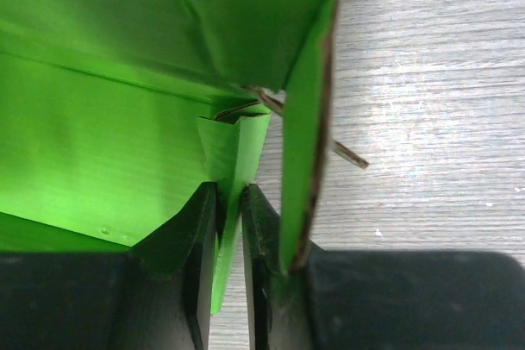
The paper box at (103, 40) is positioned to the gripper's left.
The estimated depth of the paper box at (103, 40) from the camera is 13 centimetres.
